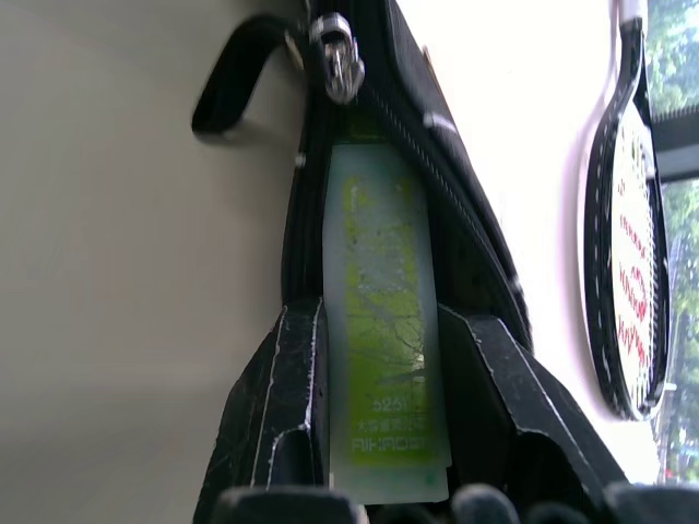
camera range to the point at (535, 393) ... 2.5in.
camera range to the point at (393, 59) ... 3.6in.
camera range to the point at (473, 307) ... 3.6in.
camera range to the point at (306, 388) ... 2.5in.
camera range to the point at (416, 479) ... 3.1in.
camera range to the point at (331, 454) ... 3.1in.
